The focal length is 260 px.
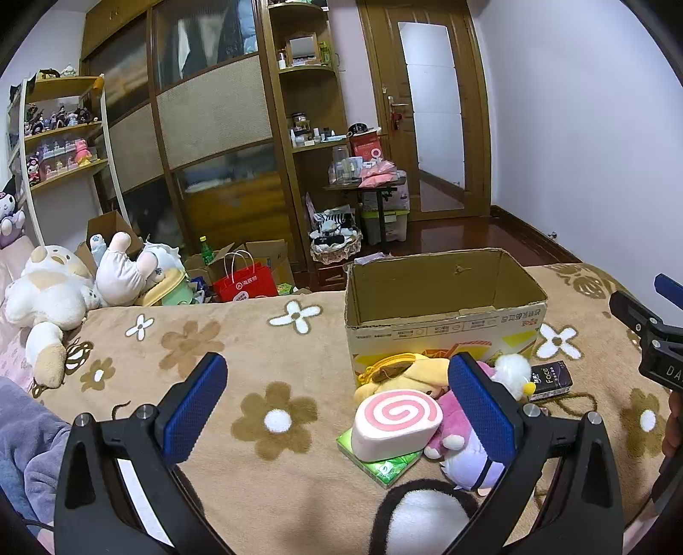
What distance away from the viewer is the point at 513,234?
1663mm

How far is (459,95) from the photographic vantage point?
4.889 feet

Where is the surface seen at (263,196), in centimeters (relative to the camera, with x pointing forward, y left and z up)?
(135.9, 40.6, 45.4)

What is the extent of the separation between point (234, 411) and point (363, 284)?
263 mm

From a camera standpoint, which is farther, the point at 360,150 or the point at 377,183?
the point at 360,150

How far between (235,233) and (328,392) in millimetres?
1352

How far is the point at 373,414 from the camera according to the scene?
20.1 centimetres

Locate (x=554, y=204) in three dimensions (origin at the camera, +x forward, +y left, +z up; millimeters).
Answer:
(1177, -1353, 463)

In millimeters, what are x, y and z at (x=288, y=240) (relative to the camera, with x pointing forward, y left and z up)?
(1456, 277, 219)

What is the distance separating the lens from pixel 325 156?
1.37 metres

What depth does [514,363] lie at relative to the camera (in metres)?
0.24

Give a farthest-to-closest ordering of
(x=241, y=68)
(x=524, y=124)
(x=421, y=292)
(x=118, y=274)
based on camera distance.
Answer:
(x=524, y=124) → (x=241, y=68) → (x=118, y=274) → (x=421, y=292)

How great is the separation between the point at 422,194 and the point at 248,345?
1.91 metres

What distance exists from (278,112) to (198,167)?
1.879 ft

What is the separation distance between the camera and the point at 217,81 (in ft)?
3.14

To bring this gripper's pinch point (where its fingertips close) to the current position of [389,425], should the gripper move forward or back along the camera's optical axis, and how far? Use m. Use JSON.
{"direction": "forward", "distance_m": 0.059}

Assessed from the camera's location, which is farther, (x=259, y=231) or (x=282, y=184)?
(x=259, y=231)

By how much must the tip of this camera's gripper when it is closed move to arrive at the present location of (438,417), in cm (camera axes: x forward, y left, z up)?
(6.4, -8.8, -8.5)

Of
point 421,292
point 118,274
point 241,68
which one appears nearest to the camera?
point 421,292

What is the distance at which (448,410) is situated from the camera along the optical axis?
213 millimetres

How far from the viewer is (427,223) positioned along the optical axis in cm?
197.0

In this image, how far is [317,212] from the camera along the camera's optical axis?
157.8cm

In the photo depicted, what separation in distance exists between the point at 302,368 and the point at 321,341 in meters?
0.06

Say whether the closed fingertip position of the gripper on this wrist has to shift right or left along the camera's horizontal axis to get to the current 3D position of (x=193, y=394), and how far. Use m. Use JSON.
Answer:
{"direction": "left", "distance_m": 0.049}

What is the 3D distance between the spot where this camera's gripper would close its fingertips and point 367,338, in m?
0.14

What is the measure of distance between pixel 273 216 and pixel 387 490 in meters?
1.39

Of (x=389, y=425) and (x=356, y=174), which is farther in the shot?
(x=356, y=174)
